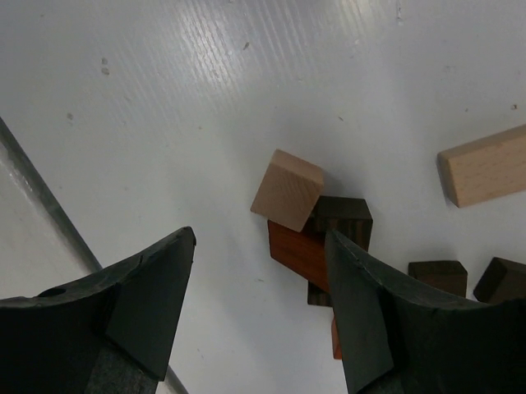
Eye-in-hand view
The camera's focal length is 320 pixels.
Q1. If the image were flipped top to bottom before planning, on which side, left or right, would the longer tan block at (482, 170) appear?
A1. right

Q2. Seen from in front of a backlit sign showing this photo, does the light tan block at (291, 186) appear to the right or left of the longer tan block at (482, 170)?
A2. left

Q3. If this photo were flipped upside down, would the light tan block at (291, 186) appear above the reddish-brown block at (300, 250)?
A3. no

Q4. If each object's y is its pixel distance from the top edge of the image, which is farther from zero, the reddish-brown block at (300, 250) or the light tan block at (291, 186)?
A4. the reddish-brown block

